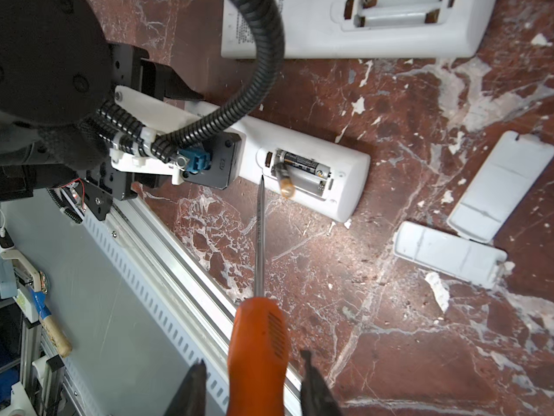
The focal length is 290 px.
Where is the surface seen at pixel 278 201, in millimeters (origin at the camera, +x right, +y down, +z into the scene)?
(-1, -5, 266)

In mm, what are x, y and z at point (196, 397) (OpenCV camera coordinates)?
(-22, 47, 76)

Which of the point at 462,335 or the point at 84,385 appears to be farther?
the point at 84,385

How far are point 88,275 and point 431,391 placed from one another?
50.3 cm

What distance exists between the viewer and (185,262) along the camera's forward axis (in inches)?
13.60

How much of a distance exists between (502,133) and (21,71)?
0.23 m

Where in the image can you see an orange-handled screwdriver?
[260,236]

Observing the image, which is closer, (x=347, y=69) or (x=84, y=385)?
(x=347, y=69)

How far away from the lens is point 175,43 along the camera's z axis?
0.964ft

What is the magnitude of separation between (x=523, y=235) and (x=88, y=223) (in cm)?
51.5

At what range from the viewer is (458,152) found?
196 mm

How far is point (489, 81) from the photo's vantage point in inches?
7.18

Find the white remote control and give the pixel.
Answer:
[317, 182]

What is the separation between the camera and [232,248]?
0.30 meters

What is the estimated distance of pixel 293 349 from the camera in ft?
0.94

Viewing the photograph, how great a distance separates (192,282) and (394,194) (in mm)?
244

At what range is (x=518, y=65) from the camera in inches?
6.91

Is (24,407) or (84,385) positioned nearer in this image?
(84,385)

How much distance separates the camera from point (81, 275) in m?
0.49
